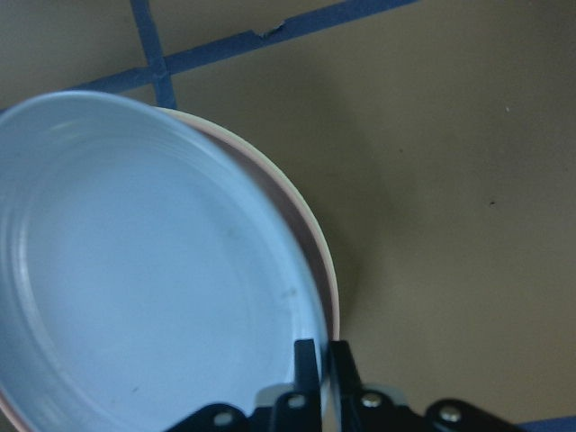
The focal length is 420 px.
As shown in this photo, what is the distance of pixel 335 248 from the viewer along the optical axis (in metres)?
0.223

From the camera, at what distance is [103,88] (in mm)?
225

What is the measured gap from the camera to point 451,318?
0.223 metres

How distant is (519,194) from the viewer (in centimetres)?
20.8

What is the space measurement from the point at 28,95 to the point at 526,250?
0.915 ft

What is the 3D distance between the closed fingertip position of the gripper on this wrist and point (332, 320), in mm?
45

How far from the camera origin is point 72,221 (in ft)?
0.698

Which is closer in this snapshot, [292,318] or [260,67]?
[292,318]

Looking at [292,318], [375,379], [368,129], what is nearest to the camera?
[292,318]

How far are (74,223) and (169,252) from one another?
5.1cm

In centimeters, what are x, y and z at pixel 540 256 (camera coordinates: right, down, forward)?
(12.7, 2.0, 21.2)

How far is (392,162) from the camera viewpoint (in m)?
0.213

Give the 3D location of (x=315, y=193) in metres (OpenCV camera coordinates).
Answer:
(0.013, -0.012, 0.220)

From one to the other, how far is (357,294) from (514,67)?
5.37 inches

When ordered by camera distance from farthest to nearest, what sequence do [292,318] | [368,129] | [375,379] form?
[375,379] → [368,129] → [292,318]

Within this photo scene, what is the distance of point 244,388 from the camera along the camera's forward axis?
212mm

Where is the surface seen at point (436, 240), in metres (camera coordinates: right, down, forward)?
(0.076, 0.013, 0.217)

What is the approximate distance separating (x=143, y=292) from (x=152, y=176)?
59mm

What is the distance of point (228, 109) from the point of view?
0.219m

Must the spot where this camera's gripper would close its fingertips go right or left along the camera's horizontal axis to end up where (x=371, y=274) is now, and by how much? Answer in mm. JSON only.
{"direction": "right", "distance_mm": 32}

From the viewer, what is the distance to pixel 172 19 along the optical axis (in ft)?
0.707

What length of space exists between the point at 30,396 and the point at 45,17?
0.668ft

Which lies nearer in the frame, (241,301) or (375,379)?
(241,301)

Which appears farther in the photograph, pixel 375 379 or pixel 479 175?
pixel 375 379

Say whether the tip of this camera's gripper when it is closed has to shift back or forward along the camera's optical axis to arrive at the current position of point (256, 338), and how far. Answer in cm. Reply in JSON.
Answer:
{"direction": "forward", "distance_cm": 5.0}

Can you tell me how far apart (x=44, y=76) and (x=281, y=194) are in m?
0.150

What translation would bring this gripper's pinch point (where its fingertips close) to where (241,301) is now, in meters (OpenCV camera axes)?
(-0.036, -0.014, 0.053)
